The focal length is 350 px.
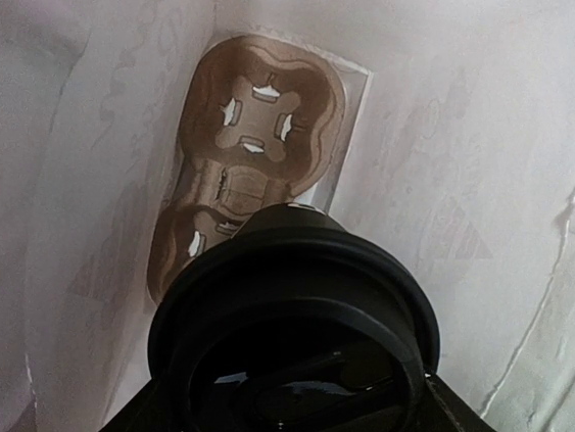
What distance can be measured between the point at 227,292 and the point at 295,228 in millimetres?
23

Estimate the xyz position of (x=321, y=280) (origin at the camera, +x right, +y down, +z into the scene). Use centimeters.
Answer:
(0.8, 1.5, 7.9)

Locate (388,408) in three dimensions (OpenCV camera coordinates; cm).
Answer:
(2.5, 4.8, 7.7)

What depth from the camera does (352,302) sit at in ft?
0.245

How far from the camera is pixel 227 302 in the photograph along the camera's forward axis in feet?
0.253

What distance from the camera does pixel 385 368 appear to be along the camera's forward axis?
3.13 inches

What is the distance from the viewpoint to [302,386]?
8.1 centimetres

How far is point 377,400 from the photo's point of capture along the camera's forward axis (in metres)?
0.079

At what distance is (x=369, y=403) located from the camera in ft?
0.261

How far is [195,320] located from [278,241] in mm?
27

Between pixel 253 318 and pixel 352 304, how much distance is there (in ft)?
0.071

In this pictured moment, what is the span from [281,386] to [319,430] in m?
0.016

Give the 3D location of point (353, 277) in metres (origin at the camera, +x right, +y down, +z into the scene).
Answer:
(0.016, 0.015, 0.084)

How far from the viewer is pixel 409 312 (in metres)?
0.088

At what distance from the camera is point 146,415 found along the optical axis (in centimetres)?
6.7

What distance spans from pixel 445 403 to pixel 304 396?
3.5 centimetres

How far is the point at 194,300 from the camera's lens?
85mm
